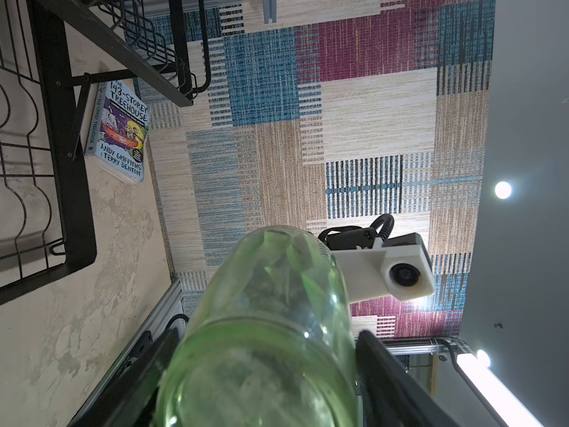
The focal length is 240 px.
* **end effector approach offset of the dish rack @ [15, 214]:** 21.4 cm
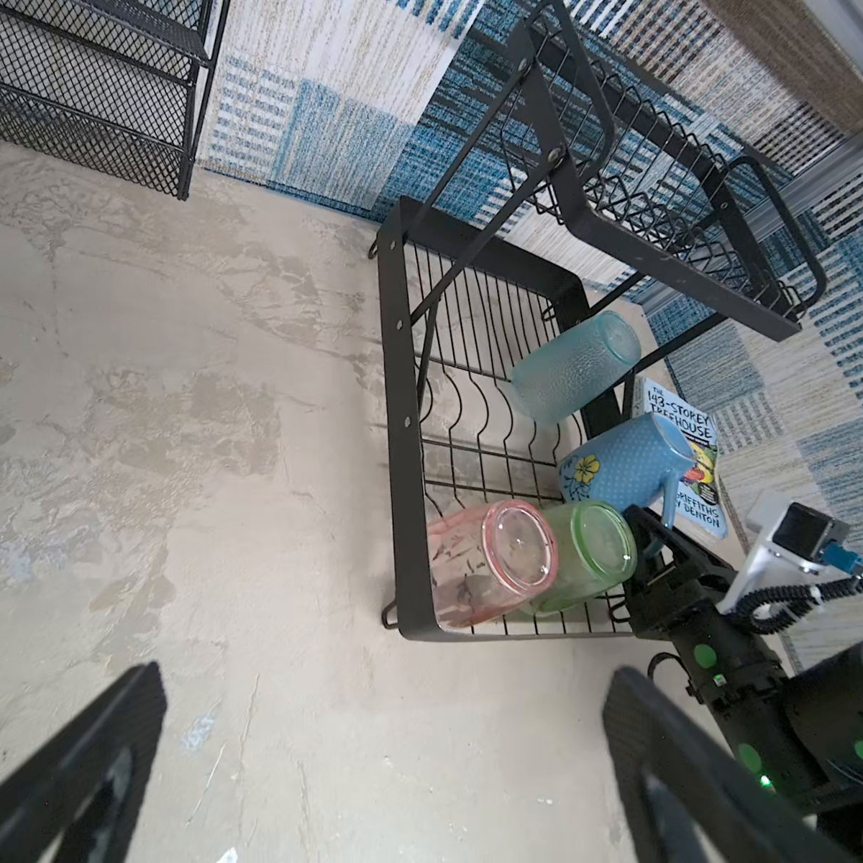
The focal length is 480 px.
* **end effector approach offset of the pebbled teal tumbler @ [571, 370]:** 39.4 cm
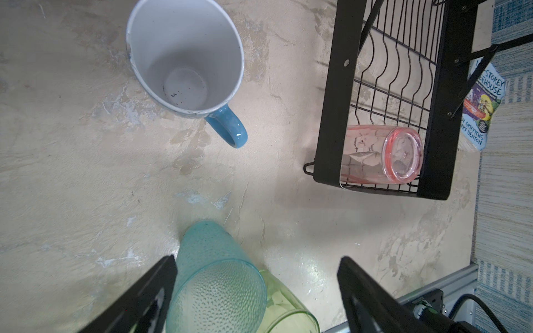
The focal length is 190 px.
* **end effector approach offset of the dish rack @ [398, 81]:** 32.5 cm
